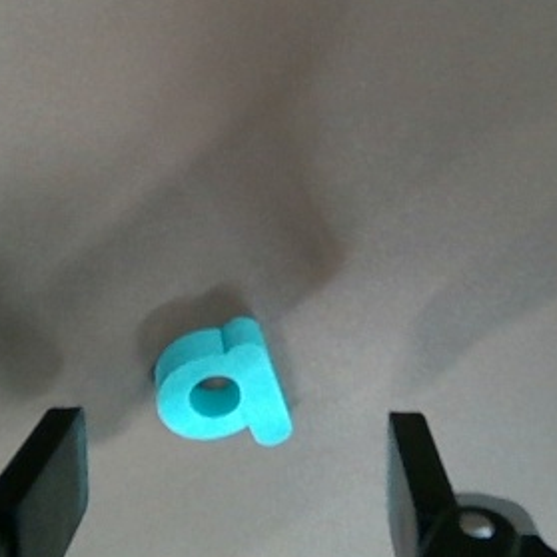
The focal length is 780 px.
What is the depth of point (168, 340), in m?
0.156
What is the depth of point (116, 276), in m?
0.146
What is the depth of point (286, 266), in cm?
15.4
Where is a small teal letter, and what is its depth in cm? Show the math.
Pixel: (218, 388)
Endpoints: (161, 413), (274, 375)
Apparent size = sqrt((274 - 161)^2 + (413 - 375)^2) = 119 px
Physical size ≈ 2.4 cm
Depth = focal length * physical size / apparent size = 780 * 2.4 / 119 = 15.7 cm
